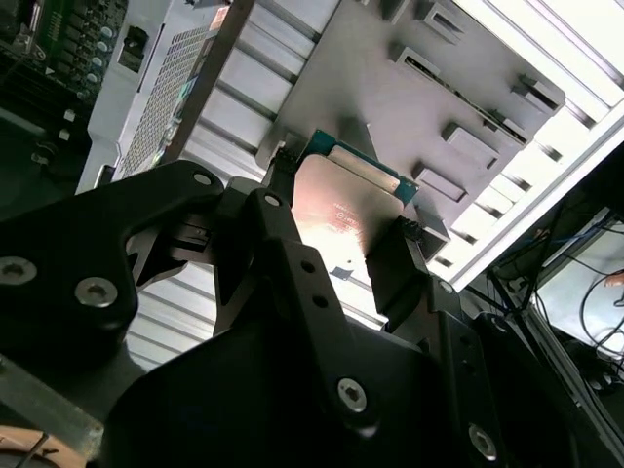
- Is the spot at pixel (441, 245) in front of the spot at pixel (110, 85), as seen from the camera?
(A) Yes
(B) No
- B
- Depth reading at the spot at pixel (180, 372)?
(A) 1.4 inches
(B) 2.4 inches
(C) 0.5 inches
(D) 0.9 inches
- B
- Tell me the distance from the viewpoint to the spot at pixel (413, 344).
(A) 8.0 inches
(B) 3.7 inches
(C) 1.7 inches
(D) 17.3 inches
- B
